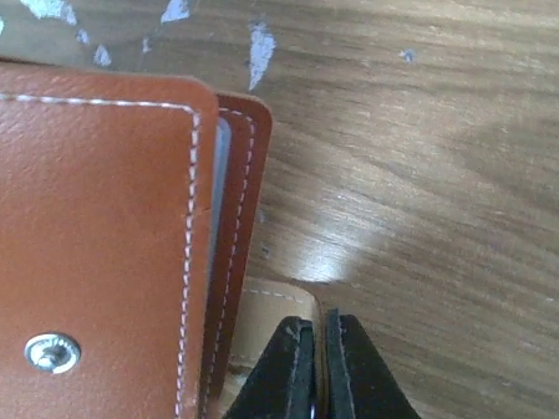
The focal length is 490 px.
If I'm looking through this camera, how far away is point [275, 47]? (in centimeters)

10.4cm

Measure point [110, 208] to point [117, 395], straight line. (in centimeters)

3.6cm

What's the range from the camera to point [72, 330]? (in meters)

0.080m

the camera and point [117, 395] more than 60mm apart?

Yes

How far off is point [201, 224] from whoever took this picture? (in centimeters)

7.2cm

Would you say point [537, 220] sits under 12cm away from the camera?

Yes

